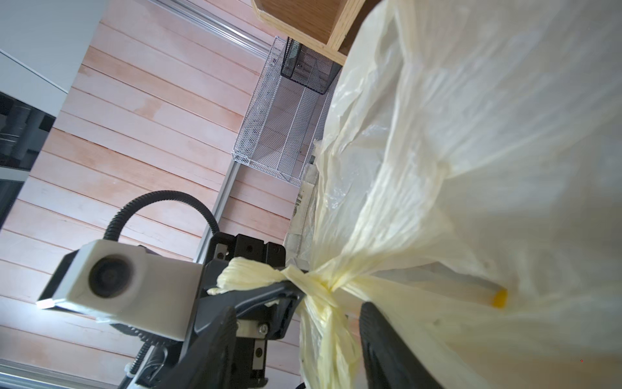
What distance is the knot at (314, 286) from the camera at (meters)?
0.107 m
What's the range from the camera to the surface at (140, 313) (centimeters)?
13.4 cm
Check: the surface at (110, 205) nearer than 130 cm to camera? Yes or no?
yes
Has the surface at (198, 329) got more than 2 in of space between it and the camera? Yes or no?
yes
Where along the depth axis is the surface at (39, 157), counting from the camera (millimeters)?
604 mm
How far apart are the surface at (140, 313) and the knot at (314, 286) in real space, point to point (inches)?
4.4 in
